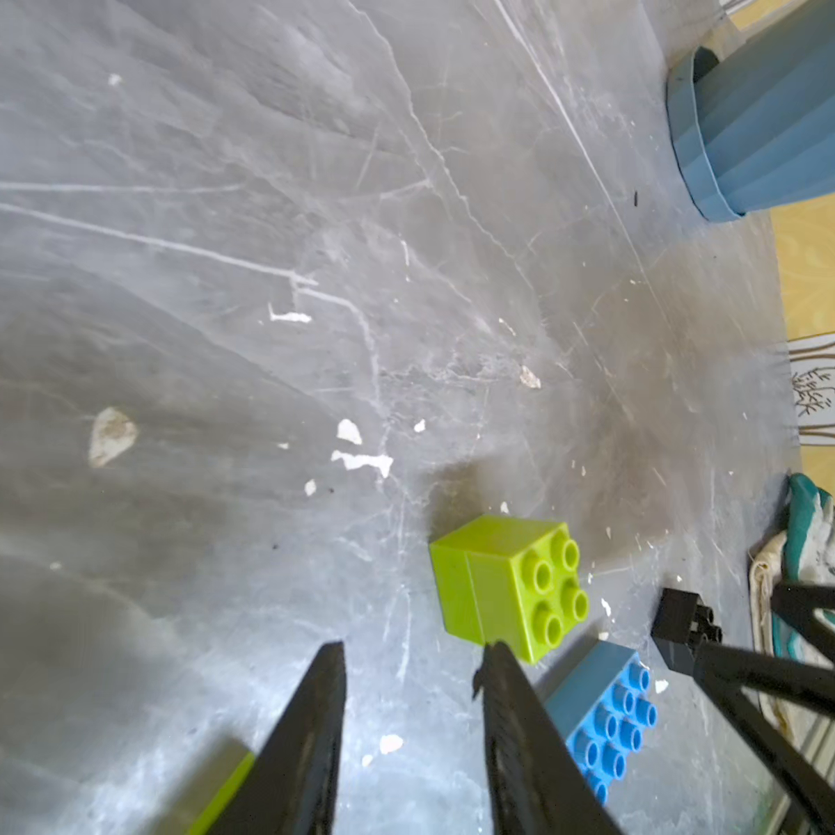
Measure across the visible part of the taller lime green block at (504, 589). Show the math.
True span ≈ 4.7 cm
Endpoints: (441, 602), (577, 576)
Apparent span = √((577 − 441)² + (602 − 576)²) = 138 px
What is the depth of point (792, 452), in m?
0.499
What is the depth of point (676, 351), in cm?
32.9
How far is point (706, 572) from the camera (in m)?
0.324
